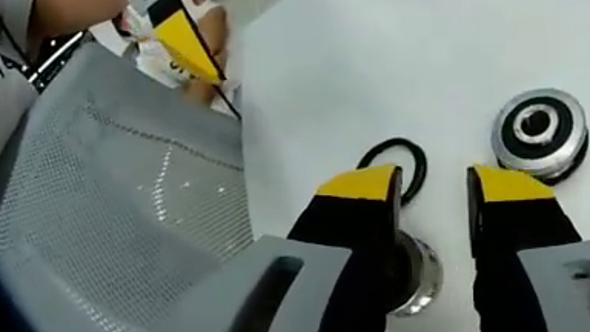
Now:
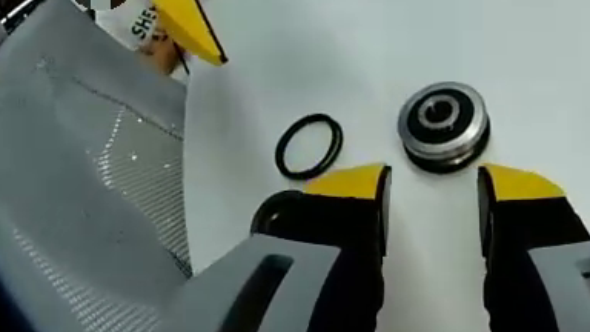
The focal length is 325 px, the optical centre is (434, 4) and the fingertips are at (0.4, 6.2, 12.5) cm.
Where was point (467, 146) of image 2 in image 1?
[569, 158]
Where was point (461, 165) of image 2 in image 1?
[560, 177]
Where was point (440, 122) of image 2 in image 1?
[538, 134]
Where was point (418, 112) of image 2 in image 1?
[513, 126]
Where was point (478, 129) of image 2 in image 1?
[579, 139]
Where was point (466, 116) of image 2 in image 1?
[565, 125]
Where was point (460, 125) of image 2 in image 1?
[560, 136]
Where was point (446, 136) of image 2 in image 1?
[546, 149]
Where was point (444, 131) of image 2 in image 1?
[544, 144]
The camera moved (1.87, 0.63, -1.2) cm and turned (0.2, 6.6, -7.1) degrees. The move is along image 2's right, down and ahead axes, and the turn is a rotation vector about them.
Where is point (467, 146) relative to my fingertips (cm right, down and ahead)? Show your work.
In image 1: (569, 158)
Lens distortion: too large to triangulate
Estimated depth ~ 12.8 cm
Right of the camera ~ 1.4 cm
Down from the camera ~ 6.0 cm
From the fingertips = (right, down, depth) - fingertips = (1.4, 6.0, 12.8) - (0.4, 6.2, 12.5) = (1.0, -0.2, 0.3) cm
Between the fingers? yes
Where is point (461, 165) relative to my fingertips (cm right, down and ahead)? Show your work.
In image 1: (560, 177)
Lens distortion: too large to triangulate
Estimated depth ~ 13.2 cm
Right of the camera ~ 1.2 cm
Down from the camera ~ 7.1 cm
From the fingertips = (right, down, depth) - fingertips = (1.2, 7.1, 13.2) - (0.4, 6.2, 12.5) = (0.8, 0.9, 0.7) cm
Between the fingers? maybe
